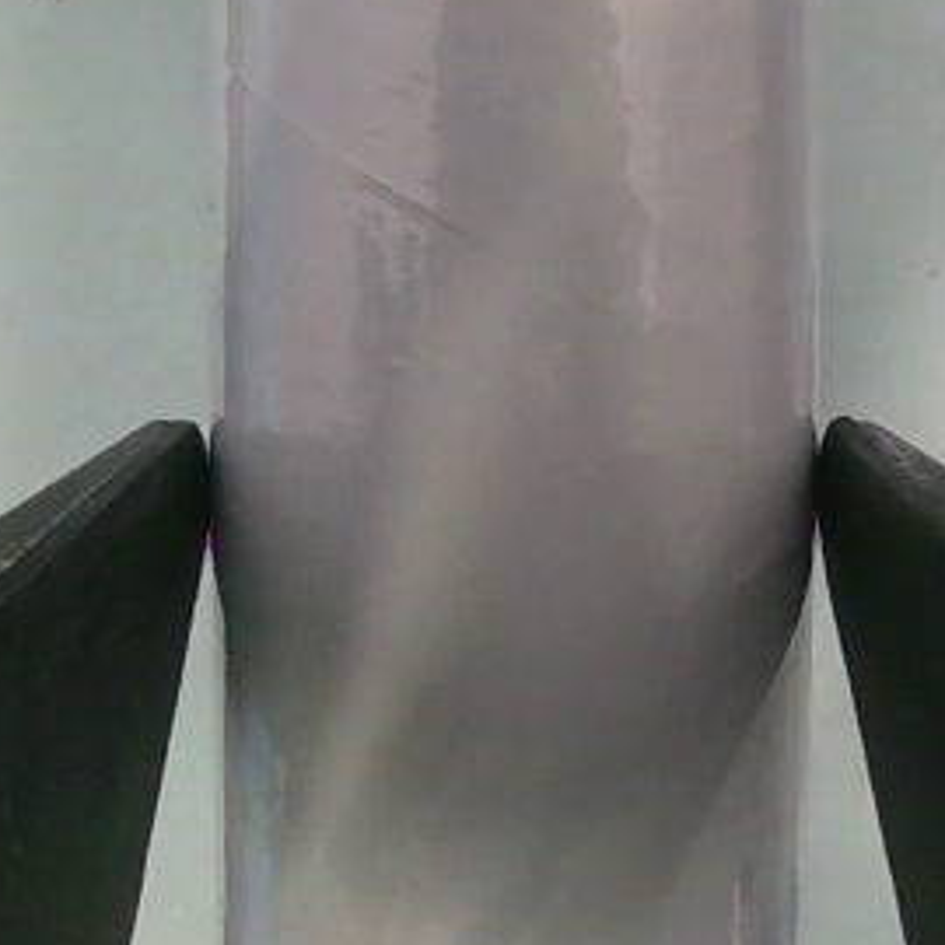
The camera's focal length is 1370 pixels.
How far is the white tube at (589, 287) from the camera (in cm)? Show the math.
Physical span ~ 6.1 cm
Edges: (227, 283), (811, 290)
Span in pixels = sqrt((811 - 227)**2 + (290 - 283)**2) = 584 px
Distance from the camera = focal length * physical span / span in pixels = 1370 * 6.1 / 584 = 14.3 cm
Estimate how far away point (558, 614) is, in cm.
13.3
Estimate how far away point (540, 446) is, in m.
0.13
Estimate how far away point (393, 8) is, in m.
0.13
